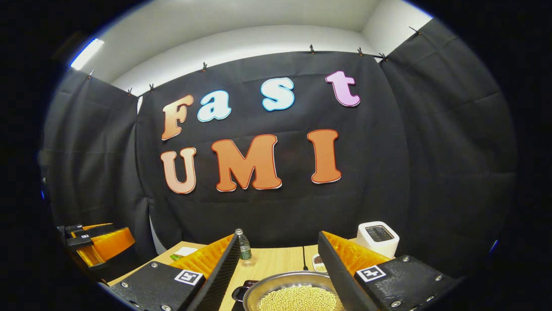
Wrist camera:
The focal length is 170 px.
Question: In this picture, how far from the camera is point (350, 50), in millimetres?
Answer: About 895 millimetres

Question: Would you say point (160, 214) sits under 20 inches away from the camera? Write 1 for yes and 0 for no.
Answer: 0

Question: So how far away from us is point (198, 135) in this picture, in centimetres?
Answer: About 86.3 centimetres

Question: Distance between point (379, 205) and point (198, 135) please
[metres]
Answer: About 1.164 metres

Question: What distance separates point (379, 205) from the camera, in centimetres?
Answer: About 75.9 centimetres

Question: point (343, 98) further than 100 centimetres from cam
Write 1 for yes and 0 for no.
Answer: 0

